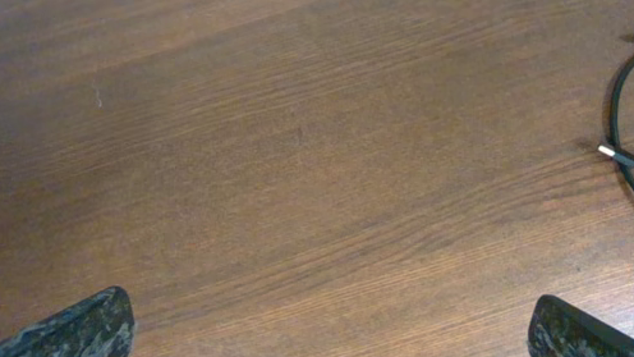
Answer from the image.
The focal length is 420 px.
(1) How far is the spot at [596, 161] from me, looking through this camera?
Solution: about 349 mm
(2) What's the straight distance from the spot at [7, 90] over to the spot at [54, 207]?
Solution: about 154 mm
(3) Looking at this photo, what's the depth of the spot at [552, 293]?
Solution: about 330 mm
